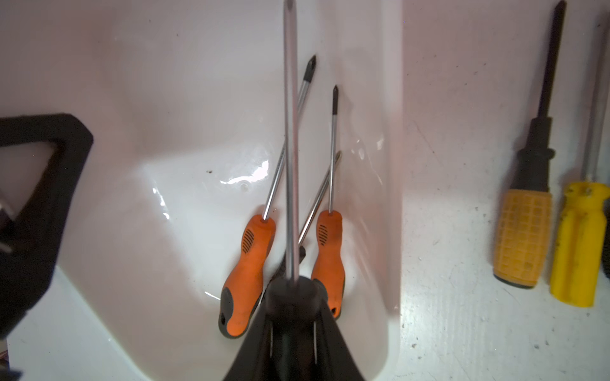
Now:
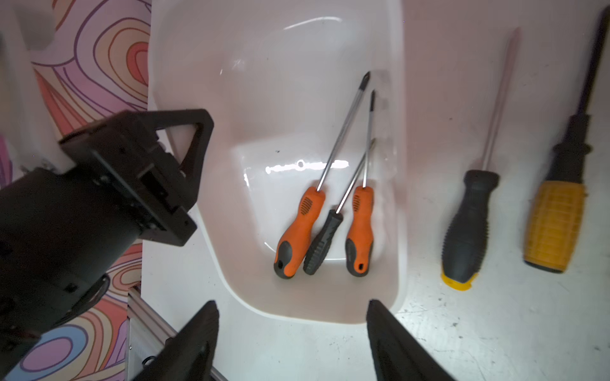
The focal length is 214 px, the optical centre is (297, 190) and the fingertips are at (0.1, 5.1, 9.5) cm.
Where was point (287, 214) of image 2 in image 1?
[231, 251]
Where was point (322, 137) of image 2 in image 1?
[269, 147]
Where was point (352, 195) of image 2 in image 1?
[315, 223]
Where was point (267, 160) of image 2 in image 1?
[195, 184]
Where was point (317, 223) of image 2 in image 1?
[269, 260]
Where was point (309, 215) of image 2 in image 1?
[252, 253]
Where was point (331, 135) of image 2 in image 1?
[278, 144]
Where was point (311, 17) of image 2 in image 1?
out of view
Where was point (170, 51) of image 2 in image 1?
out of view
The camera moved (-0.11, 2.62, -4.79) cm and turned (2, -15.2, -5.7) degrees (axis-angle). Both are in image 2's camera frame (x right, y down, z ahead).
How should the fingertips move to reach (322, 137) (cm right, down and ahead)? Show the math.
Match in image 1: (269, 147)
Lens distortion: small
Corrected for the turn = (269, 147) rotated by (-2, 15.2, 5.7) degrees = (330, 155)
Shift in y = 155 - 137 = 18 px
Pixels from centre = 155 - 190 = -35 px
Depth = (focal length × move down - pixels from centre × move ahead) / shift = (214 × 2.62 - (-35) × (-4.79)) / 18 = (560.68 - 167.65) / 18 = 393.03 / 18 = 21.8 cm
Right of the camera ≈ 2.5 cm
Down from the camera ≈ -5.1 cm
From the fingertips = (right, down, depth) - fingertips = (2.5, -5.1, 21.8) - (0.1, 5.1, 9.5) = (2.4, -10.2, 12.3) cm
Between the fingers? no
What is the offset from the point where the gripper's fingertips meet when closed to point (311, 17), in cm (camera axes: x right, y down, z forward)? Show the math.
Match in image 1: out of view, so can't triangulate
Depth ≈ 18.4 cm
Right of the camera ≈ 1.2 cm
Down from the camera ≈ -13.9 cm
From the fingertips = (right, down, depth) - fingertips = (1.2, -13.9, 18.4) - (0.1, 5.1, 9.5) = (1.1, -19.0, 8.9) cm
Between the fingers? no
